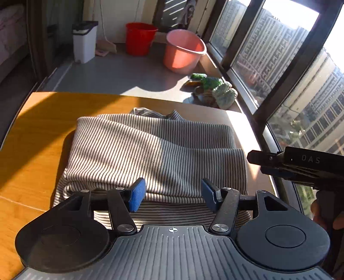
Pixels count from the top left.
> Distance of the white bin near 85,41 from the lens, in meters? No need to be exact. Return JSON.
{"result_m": 0.99}
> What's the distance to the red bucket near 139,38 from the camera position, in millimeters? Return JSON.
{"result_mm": 1257}
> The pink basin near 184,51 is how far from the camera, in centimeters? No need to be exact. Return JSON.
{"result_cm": 119}
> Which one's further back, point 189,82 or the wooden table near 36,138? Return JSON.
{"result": "point 189,82"}
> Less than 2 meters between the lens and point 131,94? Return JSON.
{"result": true}
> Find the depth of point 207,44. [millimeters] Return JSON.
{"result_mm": 1541}
